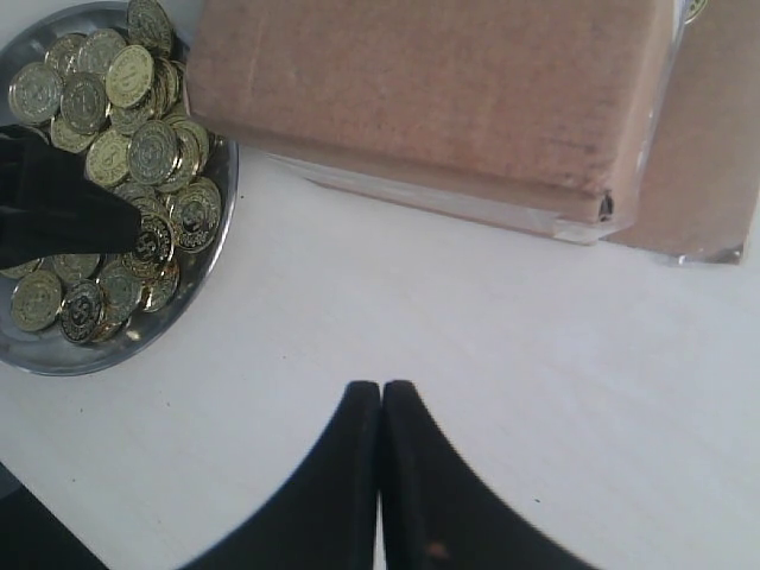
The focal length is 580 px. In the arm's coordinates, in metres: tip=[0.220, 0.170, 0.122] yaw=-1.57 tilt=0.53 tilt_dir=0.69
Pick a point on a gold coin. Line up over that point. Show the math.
Gold coin: pixel (107, 166)
Where the gripper would land: (482, 353)
Error right in the picture ≈ -0.204 m
Error up in the picture ≈ 0.090 m
Picture right, in the arm's axes = (cos(yaw), sin(yaw)) = (cos(-1.57), sin(-1.57)) = (0.001, -1.000)
Picture up, in the arm's axes = (-sin(yaw), cos(yaw)) = (1.000, 0.001)
Move = error right × picture right + error up × picture up = -0.204 × (0.001, -1.000) + 0.090 × (1.000, 0.001) = (0.090, 0.204) m
Target = tip + move = (0.220, 0.170) + (0.090, 0.204) = (0.310, 0.374) m
Distance to move = √(0.090² + 0.204²) = 0.223 m
Lined up before the move (within 0.02 m)? 0.223 ≥ 0.02, so no
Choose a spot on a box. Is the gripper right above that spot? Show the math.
Box: pixel (505, 113)
Where the gripper would land: (482, 353)
Error right in the picture ≈ 0.021 m
Error up in the picture ≈ 0.072 m
Picture right, in the arm's axes = (cos(yaw), sin(yaw)) = (cos(-1.57), sin(-1.57)) = (0.001, -1.000)
Picture up, in the arm's axes = (-sin(yaw), cos(yaw)) = (1.000, 0.001)
Move = error right × picture right + error up × picture up = 0.021 × (0.001, -1.000) + 0.072 × (1.000, 0.001) = (0.072, -0.021) m
Target = tip + move = (0.220, 0.170) + (0.072, -0.021) = (0.292, 0.149) m
Distance to move = √(0.072² + (-0.021)²) = 0.075 m
Lined up (within 0.02 m)? 0.075 ≥ 0.02, so no
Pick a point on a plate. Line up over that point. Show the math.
Plate: pixel (43, 353)
Where the gripper would land: (482, 353)
Error right in the picture ≈ -0.231 m
Error up in the picture ≈ -0.011 m
Picture right, in the arm's axes = (cos(yaw), sin(yaw)) = (cos(-1.57), sin(-1.57)) = (0.001, -1.000)
Picture up, in the arm's axes = (-sin(yaw), cos(yaw)) = (1.000, 0.001)
Move = error right × picture right + error up × picture up = -0.231 × (0.001, -1.000) + (-0.011) × (1.000, 0.001) = (-0.011, 0.231) m
Target = tip + move = (0.220, 0.170) + (-0.011, 0.231) = (0.209, 0.401) m
Distance to move = √((-0.011)² + 0.231²) = 0.231 m
Lined up before the move (within 0.02 m)? 0.231 ≥ 0.02, so no
